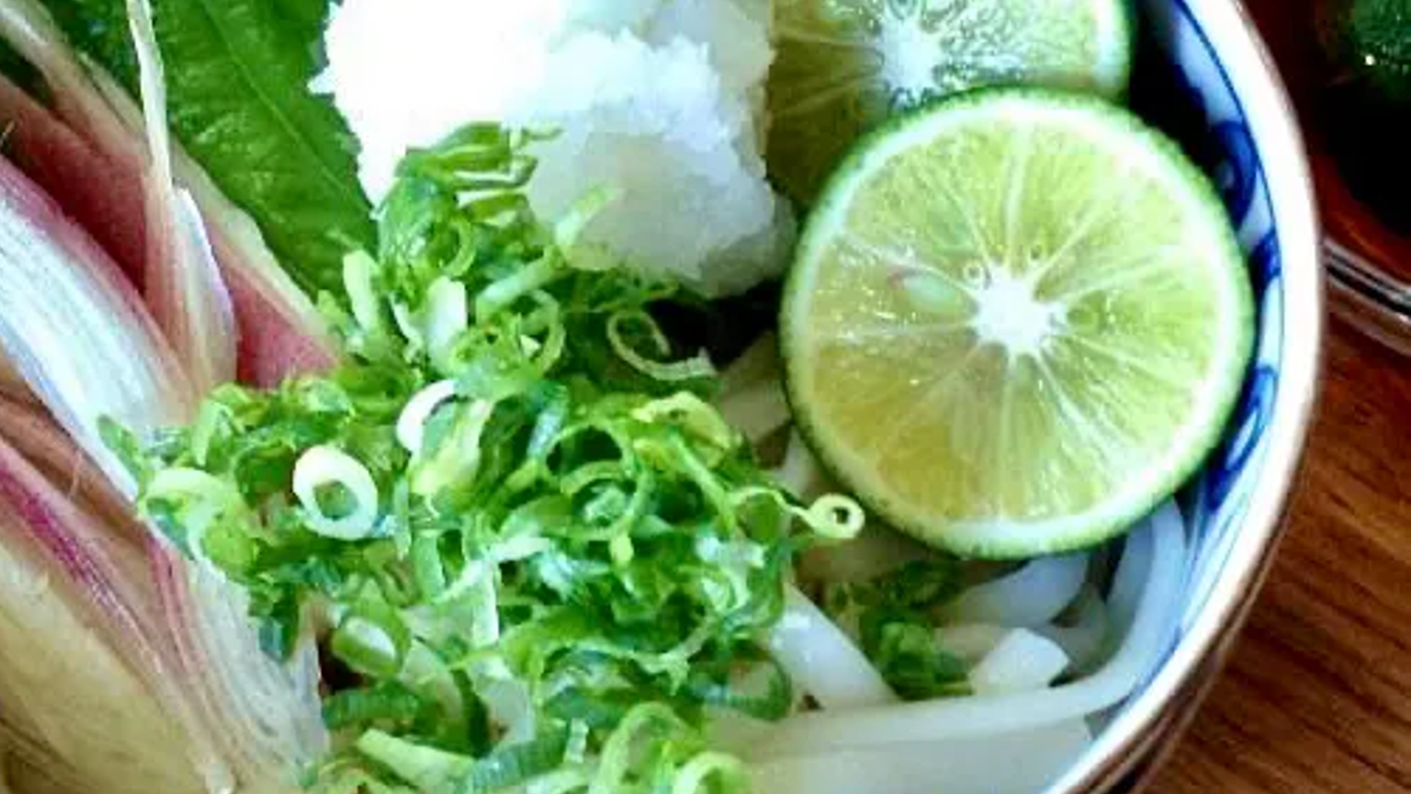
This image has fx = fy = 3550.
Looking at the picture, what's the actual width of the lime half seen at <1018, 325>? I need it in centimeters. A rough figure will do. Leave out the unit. 4
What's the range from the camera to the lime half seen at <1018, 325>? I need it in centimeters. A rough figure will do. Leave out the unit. 31
